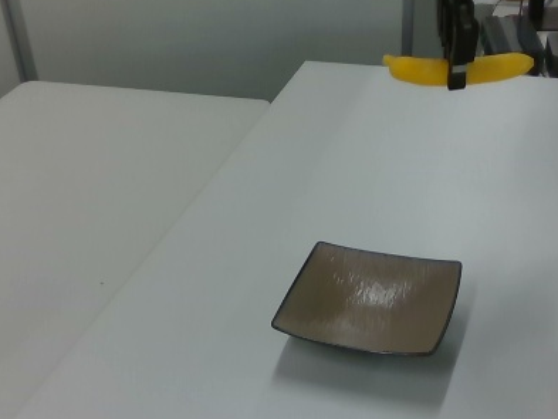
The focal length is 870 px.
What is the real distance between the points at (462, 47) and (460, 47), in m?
0.002
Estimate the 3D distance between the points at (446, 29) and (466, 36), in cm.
4.3
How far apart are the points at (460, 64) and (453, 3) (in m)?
0.080
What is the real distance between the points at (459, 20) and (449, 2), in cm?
2.7
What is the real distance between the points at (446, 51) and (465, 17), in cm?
9.9
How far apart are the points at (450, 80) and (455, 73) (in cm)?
1.5
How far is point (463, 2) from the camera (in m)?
1.019
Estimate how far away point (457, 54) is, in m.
1.044
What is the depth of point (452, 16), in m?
1.038
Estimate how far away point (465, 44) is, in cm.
103.0
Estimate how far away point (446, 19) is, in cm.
104.8
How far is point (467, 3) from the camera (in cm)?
102.1
